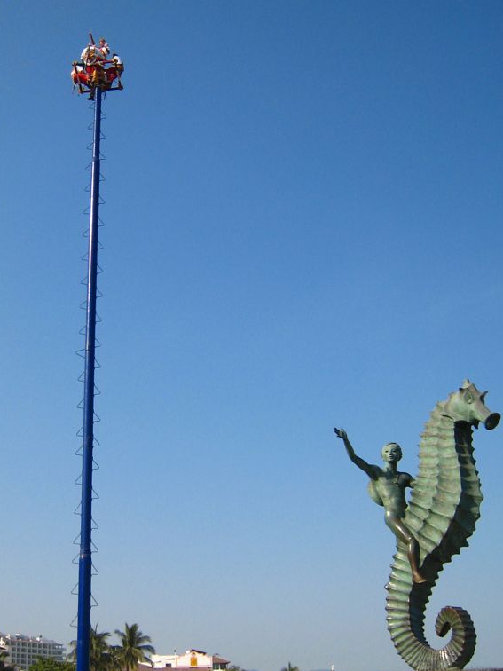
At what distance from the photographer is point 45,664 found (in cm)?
6688

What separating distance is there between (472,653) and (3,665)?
53380mm

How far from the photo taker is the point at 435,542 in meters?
10.3

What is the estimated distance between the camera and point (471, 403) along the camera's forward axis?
1043 centimetres

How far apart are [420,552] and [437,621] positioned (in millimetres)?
813

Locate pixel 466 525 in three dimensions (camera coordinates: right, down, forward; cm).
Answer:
(257, 228, 1031)

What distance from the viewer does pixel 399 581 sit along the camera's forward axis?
34.8 ft

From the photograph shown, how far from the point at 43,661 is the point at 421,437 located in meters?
65.3

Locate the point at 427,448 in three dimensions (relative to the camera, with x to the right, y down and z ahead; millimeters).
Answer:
(2195, 1419, 10752)

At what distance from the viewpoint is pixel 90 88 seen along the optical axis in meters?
15.6

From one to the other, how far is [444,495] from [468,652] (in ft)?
5.83

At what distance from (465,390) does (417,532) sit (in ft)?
6.08

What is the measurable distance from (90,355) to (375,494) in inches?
214

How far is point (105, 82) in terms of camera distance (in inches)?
612

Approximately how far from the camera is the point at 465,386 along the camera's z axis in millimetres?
10625

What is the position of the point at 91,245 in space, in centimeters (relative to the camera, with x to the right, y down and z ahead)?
(-285, -161, 1481)

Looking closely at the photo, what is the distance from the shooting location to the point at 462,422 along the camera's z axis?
1061 cm

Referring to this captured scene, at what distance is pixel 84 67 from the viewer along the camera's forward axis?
50.6ft
